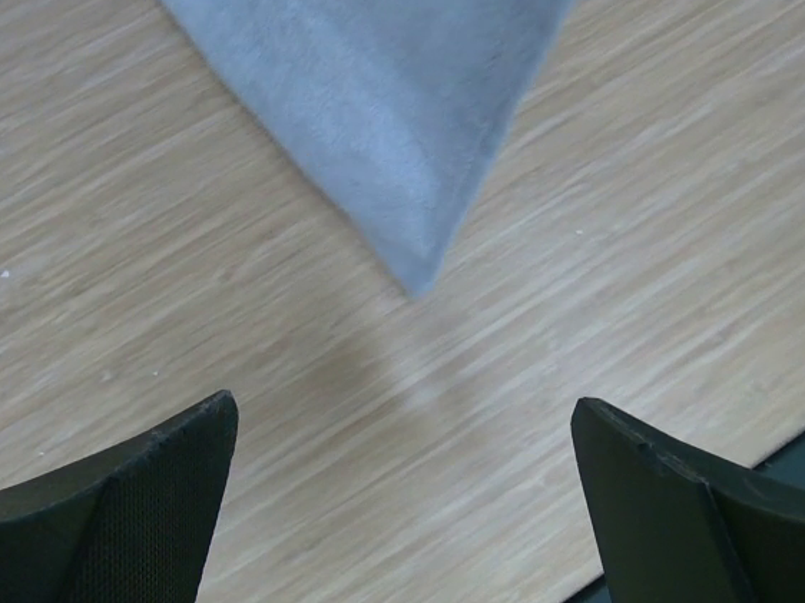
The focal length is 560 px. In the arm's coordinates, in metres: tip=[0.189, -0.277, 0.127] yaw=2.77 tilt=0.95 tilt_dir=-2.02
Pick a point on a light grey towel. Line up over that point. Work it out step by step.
Light grey towel: at (387, 95)
Spot straight below the gripper: (385, 398)
Offset right in the image ≈ 0.000 m
Offset up in the image ≈ 0.142 m
Image right, in the arm's axes = (cos(yaw), sin(yaw)) = (cos(2.77), sin(2.77)) = (-0.932, 0.363)
Image up, in the arm's axes = (-sin(yaw), cos(yaw)) = (-0.363, -0.932)
Move = offset right × image right + offset up × image up = 0.000 × (-0.932, 0.363) + 0.142 × (-0.363, -0.932) = (-0.052, -0.132) m
Goal = tip + move = (0.189, -0.277) + (-0.052, -0.132) = (0.137, -0.409) m
Length of the move = √((-0.052)² + (-0.132)²) = 0.142 m
Lined up before moving (within 0.02 m)? 0.142 ≥ 0.02, so no
